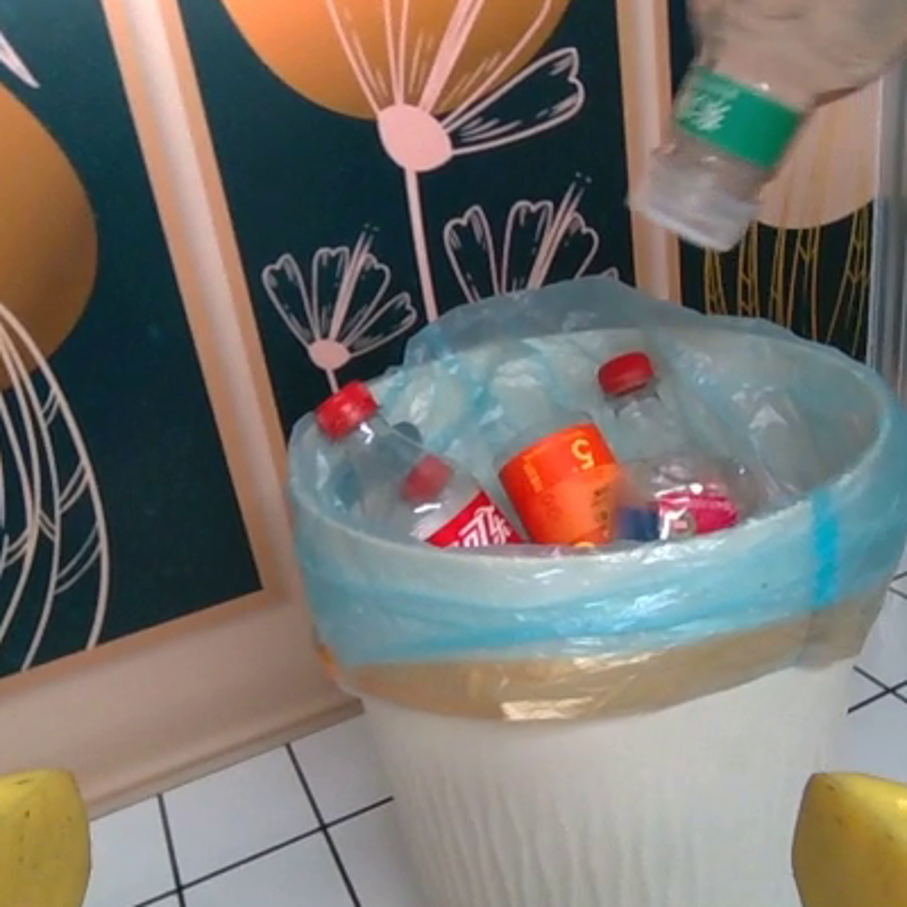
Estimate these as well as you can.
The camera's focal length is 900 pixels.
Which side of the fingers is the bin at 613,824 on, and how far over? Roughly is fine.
Right 71 millimetres

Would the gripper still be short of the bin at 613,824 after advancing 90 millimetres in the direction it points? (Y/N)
Y

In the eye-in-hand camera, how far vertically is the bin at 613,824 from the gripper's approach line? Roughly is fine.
Down 202 millimetres

